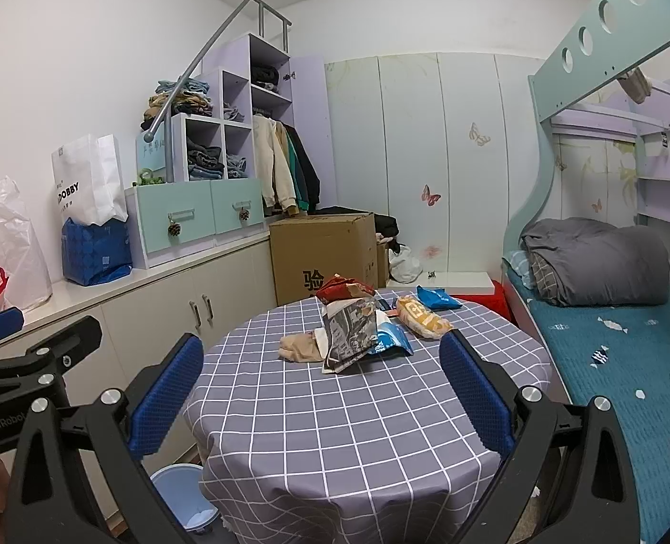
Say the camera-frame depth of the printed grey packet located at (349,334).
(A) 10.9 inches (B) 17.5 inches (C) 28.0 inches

(B)

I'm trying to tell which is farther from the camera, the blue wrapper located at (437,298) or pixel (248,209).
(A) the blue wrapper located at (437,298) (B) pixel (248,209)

(B)

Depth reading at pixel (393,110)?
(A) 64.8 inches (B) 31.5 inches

(A)

